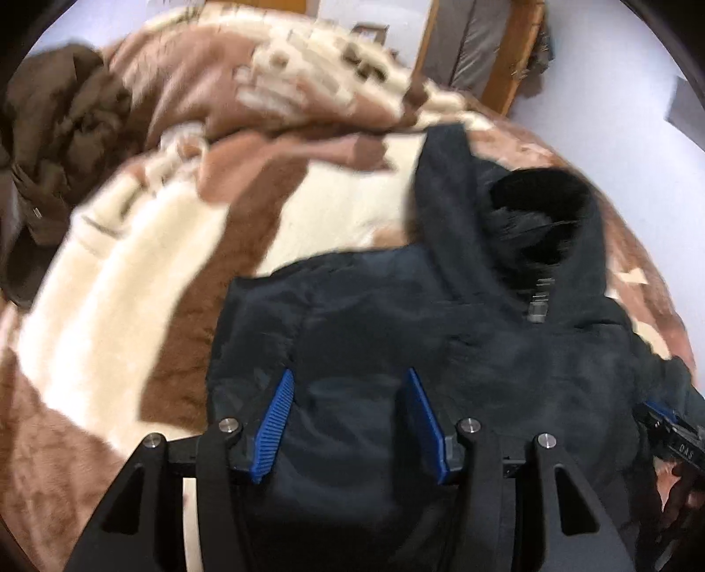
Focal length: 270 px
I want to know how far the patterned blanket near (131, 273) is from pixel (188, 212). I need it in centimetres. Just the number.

9.1

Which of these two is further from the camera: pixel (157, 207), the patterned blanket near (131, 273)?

pixel (157, 207)

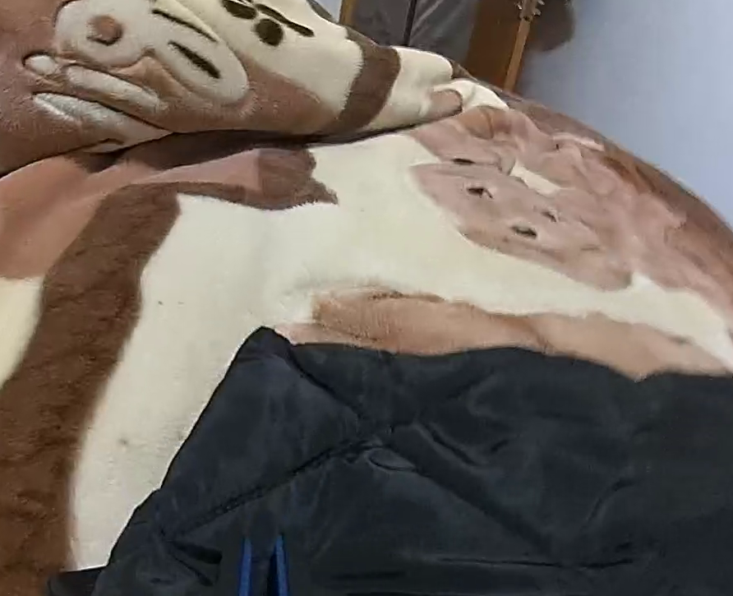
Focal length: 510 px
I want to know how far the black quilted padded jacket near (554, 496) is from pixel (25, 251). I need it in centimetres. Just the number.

31.7

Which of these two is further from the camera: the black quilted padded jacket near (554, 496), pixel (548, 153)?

pixel (548, 153)

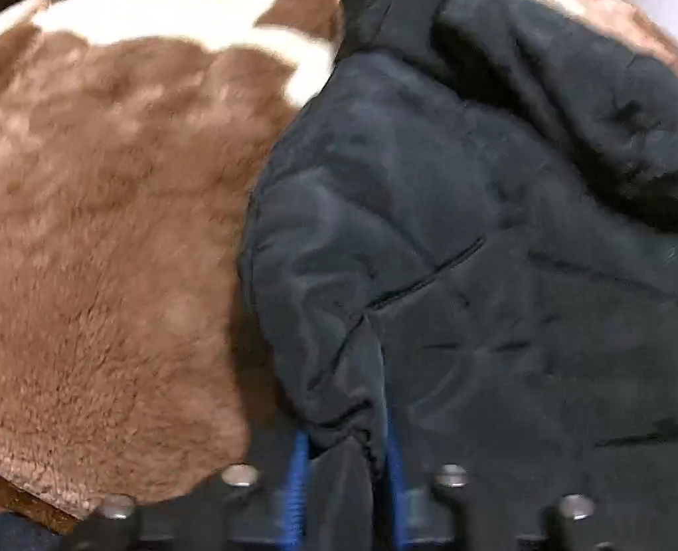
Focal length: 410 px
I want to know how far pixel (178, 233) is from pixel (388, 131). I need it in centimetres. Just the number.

9.9

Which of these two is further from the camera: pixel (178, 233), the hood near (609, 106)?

hood near (609, 106)

